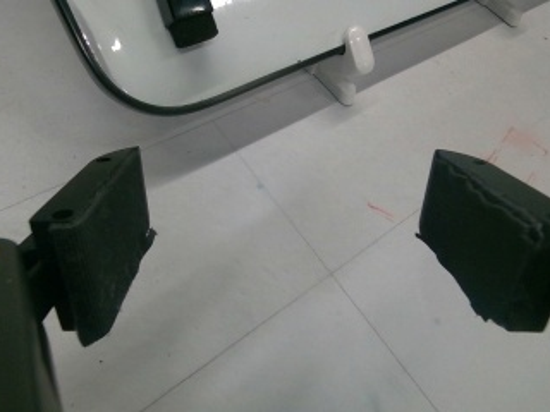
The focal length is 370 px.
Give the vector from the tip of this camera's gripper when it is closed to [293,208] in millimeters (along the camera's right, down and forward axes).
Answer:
(7, 6, 61)

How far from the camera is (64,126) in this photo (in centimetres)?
16.6

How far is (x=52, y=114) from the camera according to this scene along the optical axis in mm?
168

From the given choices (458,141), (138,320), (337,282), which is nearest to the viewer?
(138,320)

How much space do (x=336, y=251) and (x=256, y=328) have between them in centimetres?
4.8

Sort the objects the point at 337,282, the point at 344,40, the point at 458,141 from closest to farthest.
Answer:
the point at 337,282 < the point at 344,40 < the point at 458,141

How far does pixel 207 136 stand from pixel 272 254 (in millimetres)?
66

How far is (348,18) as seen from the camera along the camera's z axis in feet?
0.589

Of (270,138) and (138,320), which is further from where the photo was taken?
(270,138)

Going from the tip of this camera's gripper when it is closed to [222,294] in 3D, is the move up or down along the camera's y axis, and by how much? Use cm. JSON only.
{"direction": "down", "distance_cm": 3.9}

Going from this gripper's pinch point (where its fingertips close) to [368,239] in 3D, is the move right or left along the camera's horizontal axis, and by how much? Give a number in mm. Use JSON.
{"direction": "right", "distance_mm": 41}

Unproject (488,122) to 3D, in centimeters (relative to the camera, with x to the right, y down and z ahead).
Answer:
(12.6, -4.9, 22.3)

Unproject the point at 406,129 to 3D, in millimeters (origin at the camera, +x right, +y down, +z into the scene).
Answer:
(72, -42, 206)

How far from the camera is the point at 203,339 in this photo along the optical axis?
0.135 metres

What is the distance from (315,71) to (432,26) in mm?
108

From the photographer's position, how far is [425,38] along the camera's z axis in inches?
9.83

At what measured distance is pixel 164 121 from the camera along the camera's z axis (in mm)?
178

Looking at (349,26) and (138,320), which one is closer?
(138,320)

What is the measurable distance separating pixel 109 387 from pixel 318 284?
8.5 cm

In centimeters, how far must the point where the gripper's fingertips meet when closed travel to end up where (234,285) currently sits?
5.6

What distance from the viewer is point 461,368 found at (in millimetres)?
149

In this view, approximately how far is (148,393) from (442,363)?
0.366 feet

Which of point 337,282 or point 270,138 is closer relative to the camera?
point 337,282

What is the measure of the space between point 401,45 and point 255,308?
0.636 feet

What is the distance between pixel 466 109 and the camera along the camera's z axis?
0.225m

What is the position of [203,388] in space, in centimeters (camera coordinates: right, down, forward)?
(-2.5, 6.3, 12.7)

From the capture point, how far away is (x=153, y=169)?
164 millimetres
